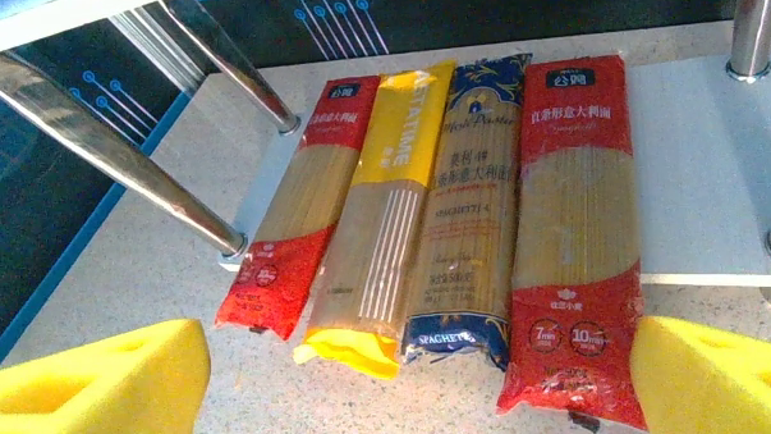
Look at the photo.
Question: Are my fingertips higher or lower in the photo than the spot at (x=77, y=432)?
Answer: Higher.

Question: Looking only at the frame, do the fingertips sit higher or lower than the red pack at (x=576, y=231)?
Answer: Lower.

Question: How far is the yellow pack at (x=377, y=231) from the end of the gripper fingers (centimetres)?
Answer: 31.2 cm.

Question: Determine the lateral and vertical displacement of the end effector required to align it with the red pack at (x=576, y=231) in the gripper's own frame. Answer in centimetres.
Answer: Right: 10.9 cm and down: 12.2 cm.

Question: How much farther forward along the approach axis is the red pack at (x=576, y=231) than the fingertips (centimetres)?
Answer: 21.3 cm.

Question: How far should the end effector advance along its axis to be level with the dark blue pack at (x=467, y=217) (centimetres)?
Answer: 25.3 cm.

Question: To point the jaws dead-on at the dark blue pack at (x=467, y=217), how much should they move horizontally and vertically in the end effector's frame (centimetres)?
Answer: Right: 4.0 cm and down: 13.6 cm.

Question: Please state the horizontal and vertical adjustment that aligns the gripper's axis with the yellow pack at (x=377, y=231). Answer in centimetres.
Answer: Left: 2.9 cm and down: 15.9 cm.

